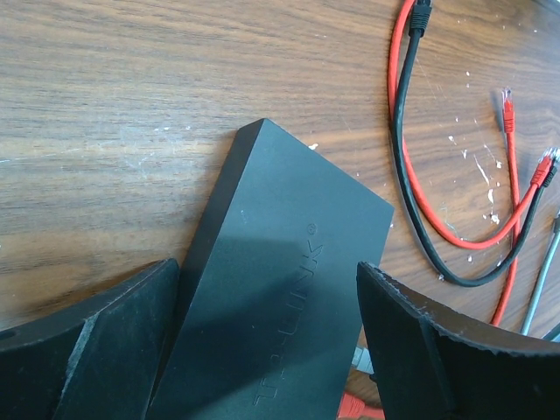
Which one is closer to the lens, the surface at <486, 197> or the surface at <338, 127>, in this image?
the surface at <338, 127>
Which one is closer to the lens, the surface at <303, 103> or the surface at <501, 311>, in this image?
the surface at <303, 103>
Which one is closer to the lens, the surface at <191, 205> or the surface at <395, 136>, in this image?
the surface at <191, 205>
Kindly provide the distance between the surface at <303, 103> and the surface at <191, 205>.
about 8.8 centimetres
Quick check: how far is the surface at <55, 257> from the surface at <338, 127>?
about 16.1 centimetres
